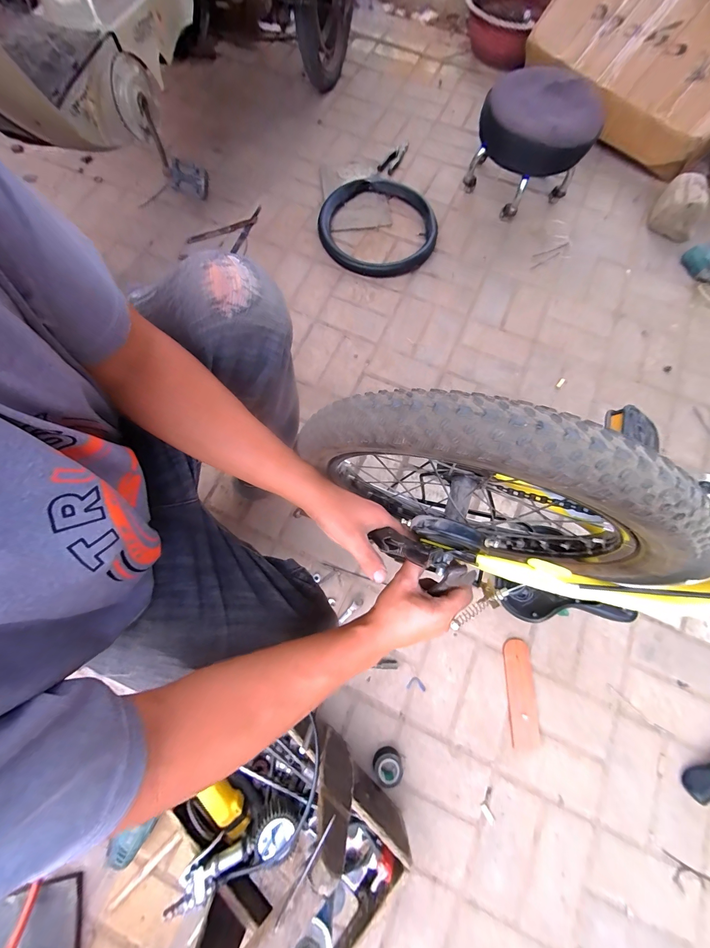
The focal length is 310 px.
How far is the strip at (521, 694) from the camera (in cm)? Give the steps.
Edges: (516, 637), (526, 751)
Physical size ~ 23.4 cm
Size in pixels = sqrt((526 - 516)**2 + (751 - 637)**2) = 114 px
Distance = focal length * physical size / size in pixels = 310 * 23.4 / 114 = 63.6 cm
